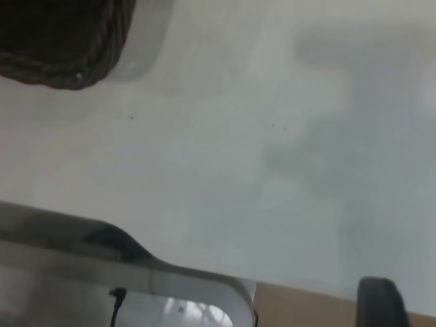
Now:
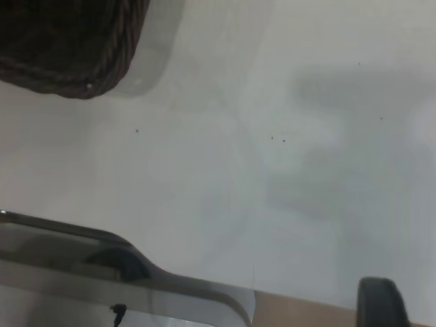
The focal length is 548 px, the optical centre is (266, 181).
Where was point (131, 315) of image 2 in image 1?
[132, 297]
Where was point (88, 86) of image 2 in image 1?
[78, 75]
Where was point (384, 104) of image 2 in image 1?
[391, 89]
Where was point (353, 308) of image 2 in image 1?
[354, 301]
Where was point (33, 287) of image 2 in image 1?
[33, 268]
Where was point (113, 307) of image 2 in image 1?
[113, 291]
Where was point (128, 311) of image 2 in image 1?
[129, 293]
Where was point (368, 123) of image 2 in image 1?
[374, 109]
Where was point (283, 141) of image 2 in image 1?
[285, 128]
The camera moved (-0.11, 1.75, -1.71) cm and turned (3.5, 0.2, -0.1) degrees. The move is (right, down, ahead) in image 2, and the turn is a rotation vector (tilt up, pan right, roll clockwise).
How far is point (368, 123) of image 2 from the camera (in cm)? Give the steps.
In image 1: (374, 109)
Lens distortion: small
With the camera's turn undone = (374, 109) rotated by (-3.5, -0.2, 0.1) degrees = (371, 143)
Shift in y = 143 − 123 = 20 px
Pixels from centre = 143 − 181 = -38 px
Depth = (focal length × move down − pixels from centre × move ahead) ÷ shift = (548 × 1.75 − (-38) × (-1.71)) ÷ 20 = (959 − 64.98) ÷ 20 = 894.02 ÷ 20 = 44.7 cm
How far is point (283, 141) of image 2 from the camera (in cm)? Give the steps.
In image 1: (285, 128)
Lens distortion: small
With the camera's turn undone = (285, 128) rotated by (-3.5, -0.2, 0.1) degrees = (283, 162)
Shift in y = 162 − 141 = 21 px
Pixels from centre = 162 − 181 = -19 px
Depth = (focal length × move down − pixels from centre × move ahead) ÷ shift = (548 × 1.75 − (-19) × (-1.71)) ÷ 21 = (959 − 32.49) ÷ 21 = 926.51 ÷ 21 = 44.1 cm
